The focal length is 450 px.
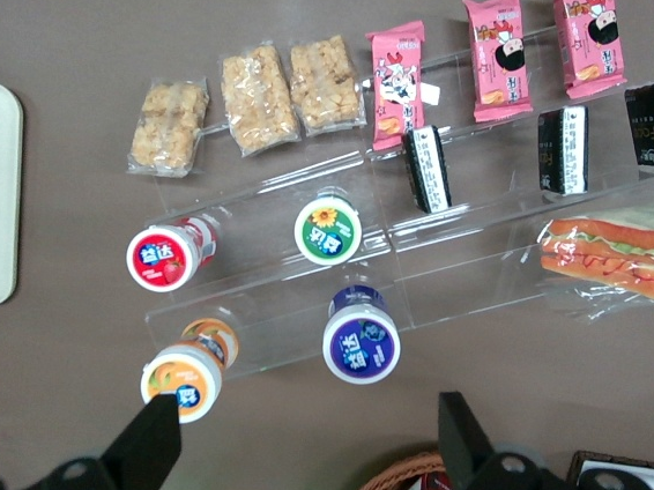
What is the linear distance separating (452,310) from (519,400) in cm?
15.1

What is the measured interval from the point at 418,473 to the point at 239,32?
550 mm

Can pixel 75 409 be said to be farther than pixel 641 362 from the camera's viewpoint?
Yes

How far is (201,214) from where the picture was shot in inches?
21.08

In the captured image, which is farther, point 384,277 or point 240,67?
point 384,277

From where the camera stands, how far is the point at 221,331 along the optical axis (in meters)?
0.383

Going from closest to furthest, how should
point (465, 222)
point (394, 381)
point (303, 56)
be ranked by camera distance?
point (303, 56) < point (465, 222) < point (394, 381)

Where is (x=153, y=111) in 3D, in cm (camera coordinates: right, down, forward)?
(-18.7, -14.4, 48.3)

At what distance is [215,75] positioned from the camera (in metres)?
0.509

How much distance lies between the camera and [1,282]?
1.823 feet

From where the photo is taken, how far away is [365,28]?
0.494 m

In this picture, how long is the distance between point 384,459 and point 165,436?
0.516 metres

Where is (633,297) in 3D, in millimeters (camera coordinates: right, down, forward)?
(223, 38, 313)

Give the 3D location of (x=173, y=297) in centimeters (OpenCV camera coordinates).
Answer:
(-18.9, 6.5, 55.6)

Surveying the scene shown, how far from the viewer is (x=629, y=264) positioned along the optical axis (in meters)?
0.304

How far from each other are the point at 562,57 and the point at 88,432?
2.380 feet

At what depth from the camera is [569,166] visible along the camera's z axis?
372 mm

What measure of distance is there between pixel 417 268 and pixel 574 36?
291 millimetres

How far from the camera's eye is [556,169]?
0.379 meters

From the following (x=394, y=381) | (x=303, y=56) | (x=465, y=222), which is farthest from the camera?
(x=394, y=381)

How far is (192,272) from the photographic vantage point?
1.243 ft

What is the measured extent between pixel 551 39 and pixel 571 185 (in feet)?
0.696

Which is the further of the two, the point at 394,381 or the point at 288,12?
the point at 394,381
